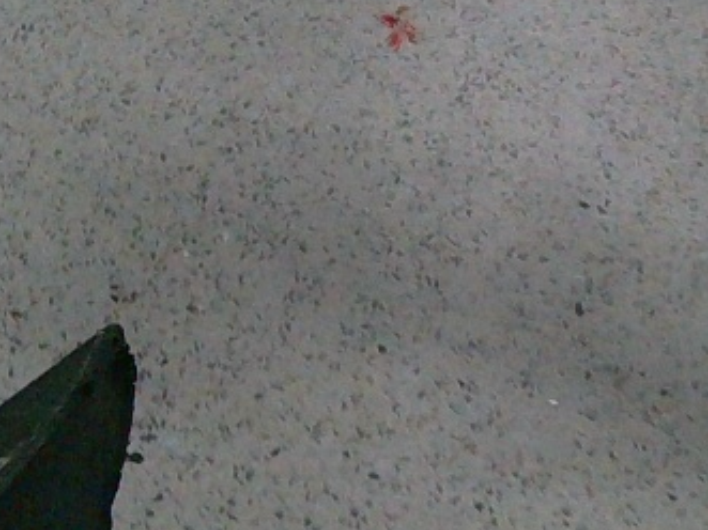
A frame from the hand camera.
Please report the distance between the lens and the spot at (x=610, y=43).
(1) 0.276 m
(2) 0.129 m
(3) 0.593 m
1
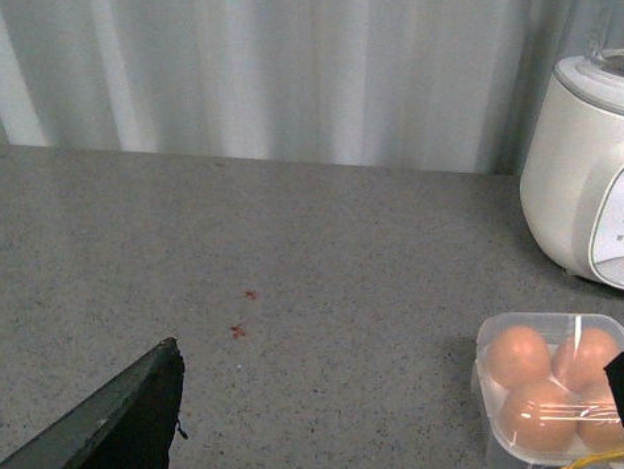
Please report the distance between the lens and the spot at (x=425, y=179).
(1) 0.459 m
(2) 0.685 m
2
